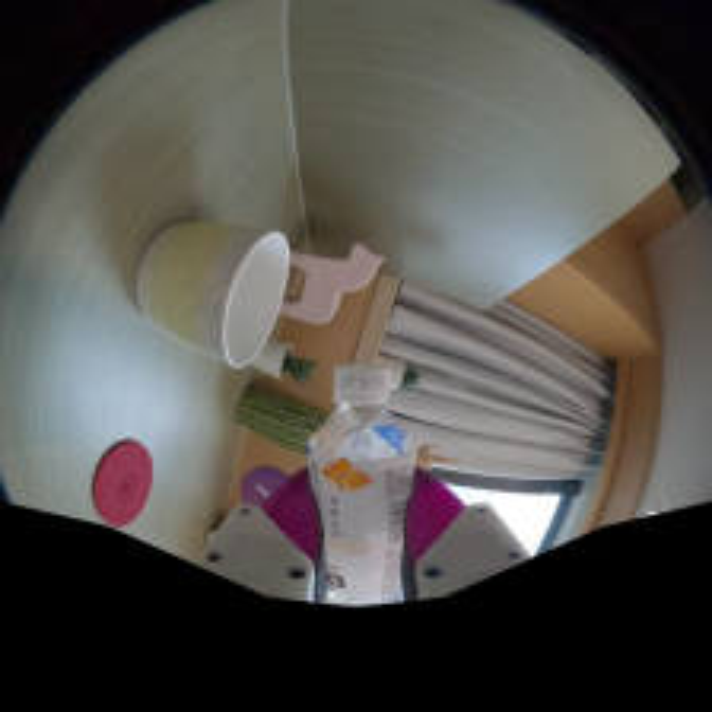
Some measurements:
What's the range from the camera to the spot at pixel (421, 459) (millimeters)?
It's about 604 mm away.
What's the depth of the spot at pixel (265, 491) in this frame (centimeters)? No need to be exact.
It's roughly 48 cm from the lens.
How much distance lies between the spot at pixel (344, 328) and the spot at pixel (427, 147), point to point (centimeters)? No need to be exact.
Around 37 cm.
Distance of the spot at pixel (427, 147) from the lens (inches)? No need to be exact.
It's roughly 9 in from the lens.
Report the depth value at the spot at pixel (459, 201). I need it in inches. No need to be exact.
The camera is 12 in from the spot at pixel (459, 201).
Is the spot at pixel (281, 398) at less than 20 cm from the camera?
no
